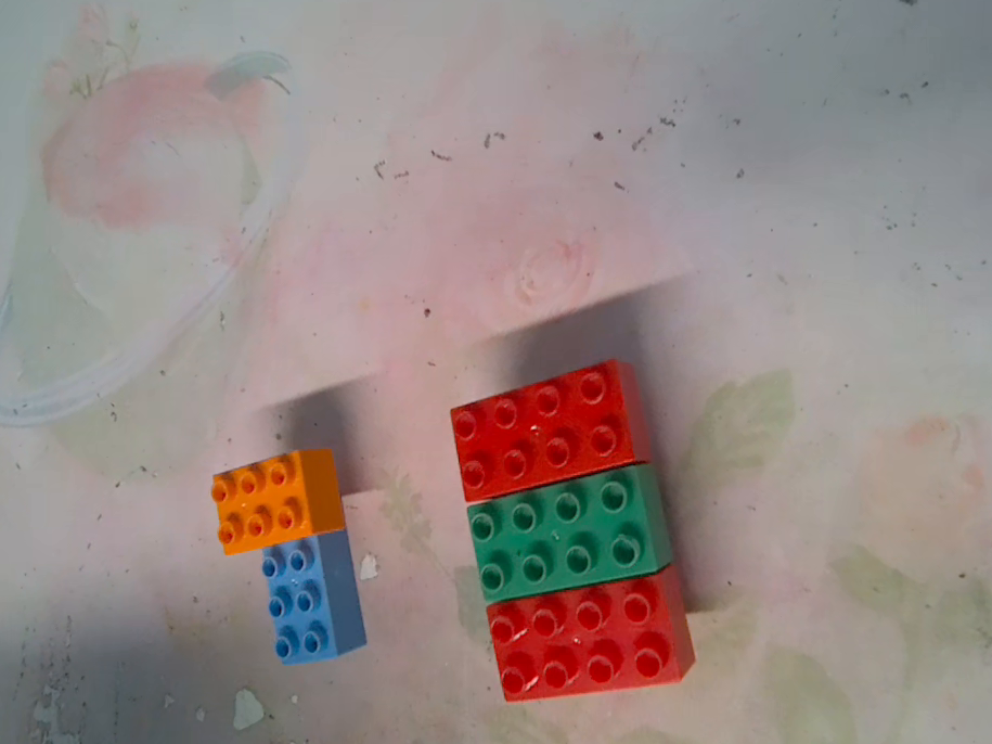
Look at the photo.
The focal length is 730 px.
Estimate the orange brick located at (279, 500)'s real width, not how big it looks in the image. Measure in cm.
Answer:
3.1 cm, roughly.
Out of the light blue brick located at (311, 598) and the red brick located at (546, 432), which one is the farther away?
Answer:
The light blue brick is the farther one.
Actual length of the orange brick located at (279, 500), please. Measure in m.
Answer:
Best guess, 0.052 m.
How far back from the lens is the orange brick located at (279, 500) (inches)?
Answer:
The depth is 11.6 in.
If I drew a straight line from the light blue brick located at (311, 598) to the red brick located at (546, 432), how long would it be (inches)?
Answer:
I get 5.2 in.
